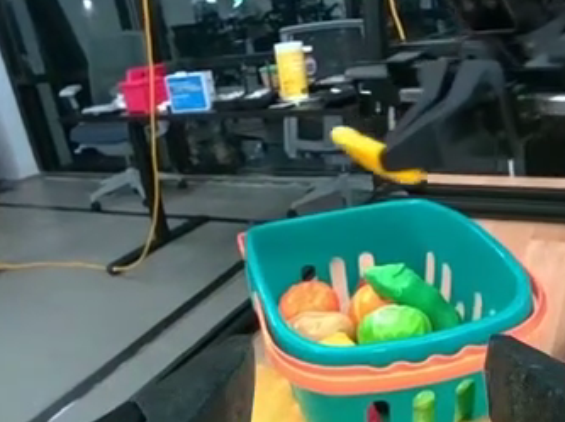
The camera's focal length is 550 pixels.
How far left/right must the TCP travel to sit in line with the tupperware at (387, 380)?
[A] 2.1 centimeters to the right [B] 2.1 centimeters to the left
A
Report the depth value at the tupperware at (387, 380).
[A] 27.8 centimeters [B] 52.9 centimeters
A
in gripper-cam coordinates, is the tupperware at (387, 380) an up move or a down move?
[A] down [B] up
A
